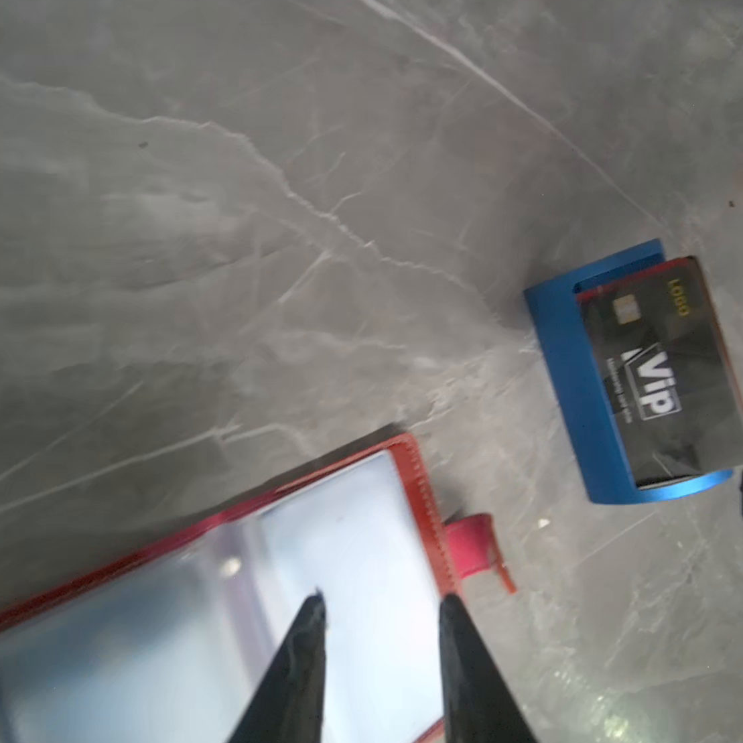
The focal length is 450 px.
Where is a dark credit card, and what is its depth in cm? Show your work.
Pixel: (649, 314)
Edge pixels: (635, 275), (697, 475)
Size in the image = √((697 - 635)² + (475 - 275)²) = 209 px
Actual size ≈ 8.7 cm
Distance from the camera = focal length × actual size / size in the image = 450 × 8.7 / 209 = 18.7 cm
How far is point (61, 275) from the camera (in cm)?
13.9
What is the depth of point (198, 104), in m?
0.165
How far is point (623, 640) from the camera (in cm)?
22.0
